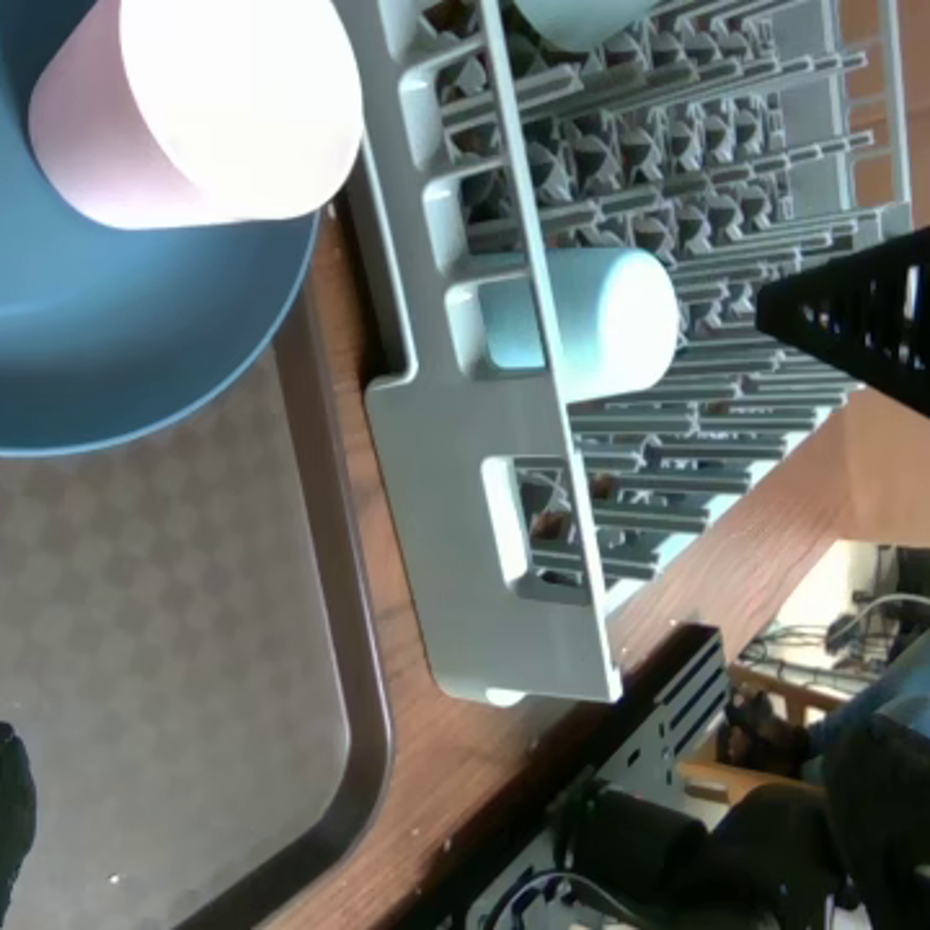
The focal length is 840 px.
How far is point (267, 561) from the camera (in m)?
0.336
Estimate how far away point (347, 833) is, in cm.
35.9
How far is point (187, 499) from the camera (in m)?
0.309
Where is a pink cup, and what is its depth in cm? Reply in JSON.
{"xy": [195, 125], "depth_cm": 21.2}
